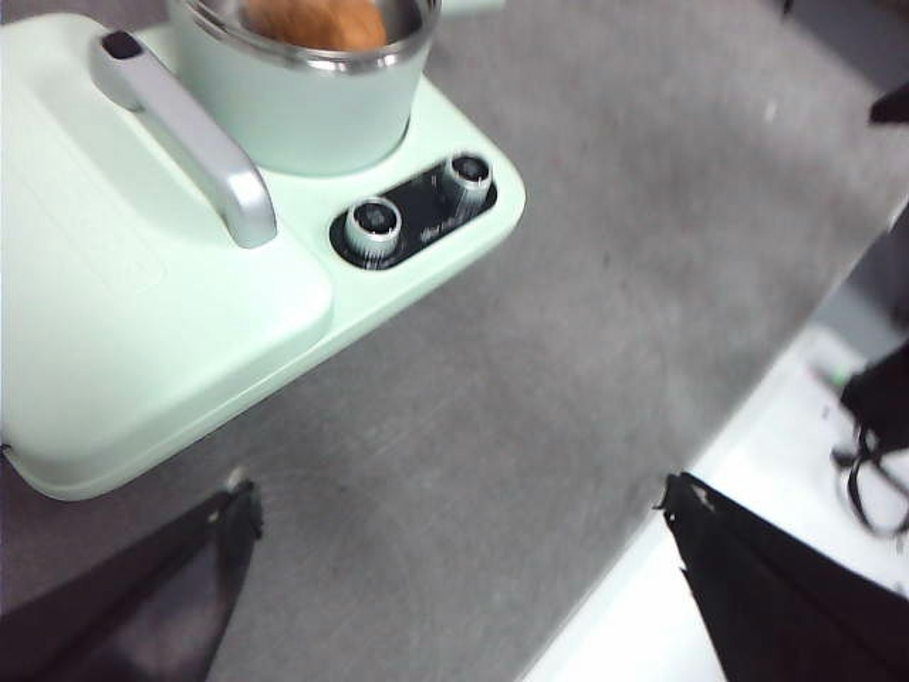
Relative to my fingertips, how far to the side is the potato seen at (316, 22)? left 8.9cm
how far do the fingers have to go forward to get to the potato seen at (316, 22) 32.0cm
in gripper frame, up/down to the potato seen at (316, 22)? up 11.4cm
